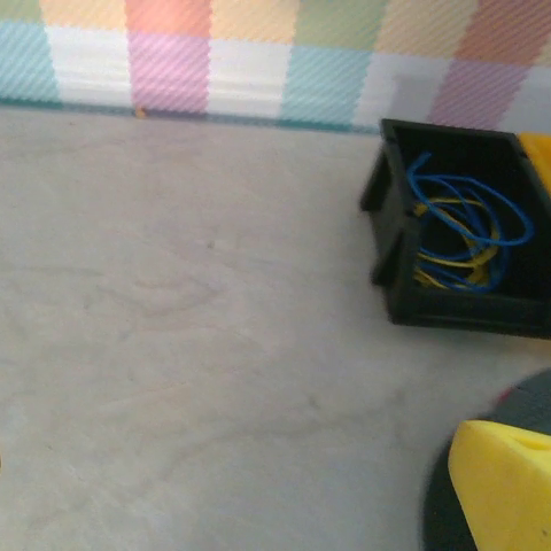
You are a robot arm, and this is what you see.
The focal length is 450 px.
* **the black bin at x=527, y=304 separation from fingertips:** 309 mm
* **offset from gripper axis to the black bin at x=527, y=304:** 216 mm to the right; 83 mm down
